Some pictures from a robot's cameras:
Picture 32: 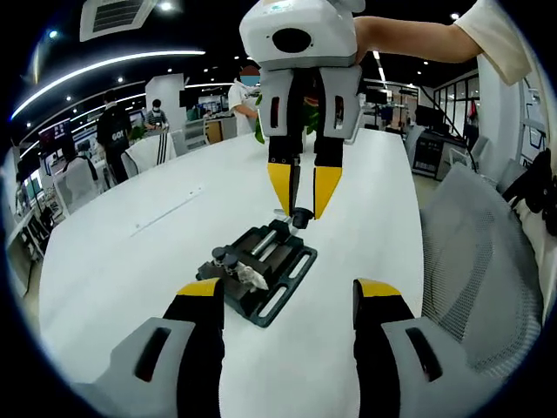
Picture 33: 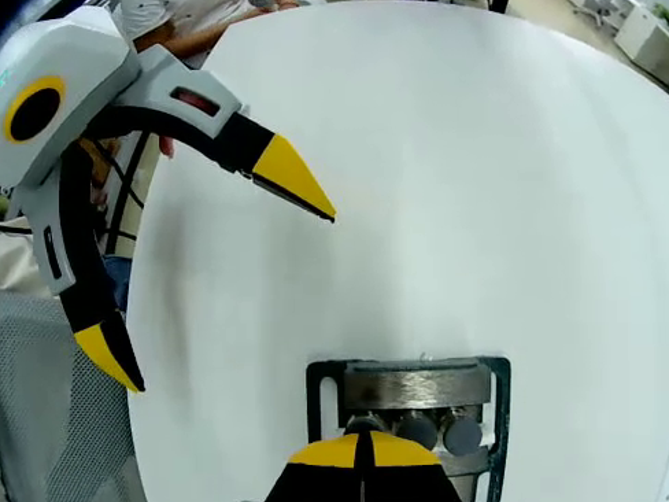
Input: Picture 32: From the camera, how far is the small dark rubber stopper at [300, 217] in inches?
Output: About 5.9 in.
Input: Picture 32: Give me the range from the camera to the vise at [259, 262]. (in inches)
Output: About 8.8 in.
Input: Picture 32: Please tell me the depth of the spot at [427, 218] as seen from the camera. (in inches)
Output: About 13.2 in.
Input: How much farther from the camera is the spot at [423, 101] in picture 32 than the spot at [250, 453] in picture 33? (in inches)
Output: 133.0 in.
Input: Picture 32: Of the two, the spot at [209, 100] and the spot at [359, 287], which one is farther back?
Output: The spot at [209, 100].
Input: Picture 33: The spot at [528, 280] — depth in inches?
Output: About 7.0 in.
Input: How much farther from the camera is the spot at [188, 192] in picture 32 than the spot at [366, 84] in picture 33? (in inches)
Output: 10.4 in.
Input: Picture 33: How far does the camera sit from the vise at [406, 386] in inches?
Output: About 5.1 in.
